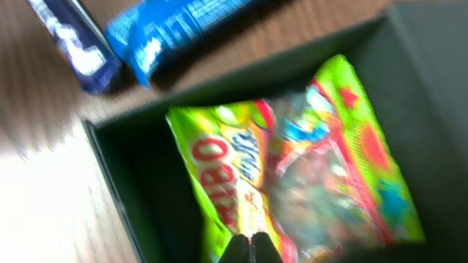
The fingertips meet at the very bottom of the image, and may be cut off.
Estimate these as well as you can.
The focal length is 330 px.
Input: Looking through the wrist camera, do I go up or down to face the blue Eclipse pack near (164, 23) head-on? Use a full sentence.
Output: In the camera picture, the vertical way to aim at the blue Eclipse pack near (164, 23) is up.
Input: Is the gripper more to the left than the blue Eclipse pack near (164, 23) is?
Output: nope
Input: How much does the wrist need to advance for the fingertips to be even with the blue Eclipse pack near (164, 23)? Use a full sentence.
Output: The approach-axis offset between the TCP and the blue Eclipse pack near (164, 23) is 15.4 cm.
